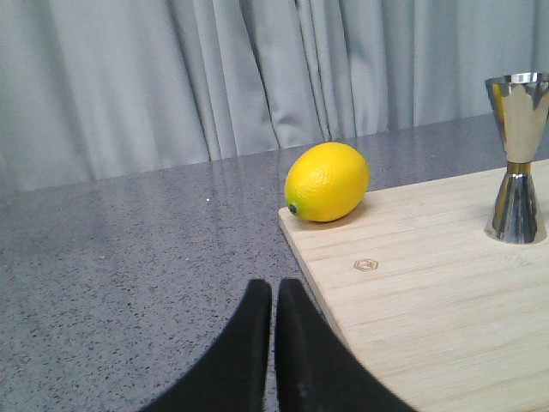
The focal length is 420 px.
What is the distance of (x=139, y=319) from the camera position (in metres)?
0.307

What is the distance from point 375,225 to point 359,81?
446 millimetres

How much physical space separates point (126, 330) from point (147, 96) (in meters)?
0.460

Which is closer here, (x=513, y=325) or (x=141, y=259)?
(x=513, y=325)

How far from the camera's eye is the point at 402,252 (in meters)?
0.314

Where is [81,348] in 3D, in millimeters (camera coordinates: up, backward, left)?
(-106, -284, 129)

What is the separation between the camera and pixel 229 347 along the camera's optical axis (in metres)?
0.079

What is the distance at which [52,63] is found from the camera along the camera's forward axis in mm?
647

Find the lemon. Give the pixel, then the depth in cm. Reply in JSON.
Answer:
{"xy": [327, 182], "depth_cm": 34.8}

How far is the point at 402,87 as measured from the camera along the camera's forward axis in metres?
0.767

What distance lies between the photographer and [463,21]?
2.523 ft

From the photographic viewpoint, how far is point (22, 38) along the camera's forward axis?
61.6 cm

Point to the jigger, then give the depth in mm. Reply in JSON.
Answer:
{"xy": [518, 159], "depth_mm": 296}

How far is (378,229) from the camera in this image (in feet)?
1.162

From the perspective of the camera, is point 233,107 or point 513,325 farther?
point 233,107

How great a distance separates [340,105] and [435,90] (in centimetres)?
18.1

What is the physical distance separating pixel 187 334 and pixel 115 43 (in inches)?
20.43

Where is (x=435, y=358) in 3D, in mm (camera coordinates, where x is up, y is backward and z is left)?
(-85, -213, -80)
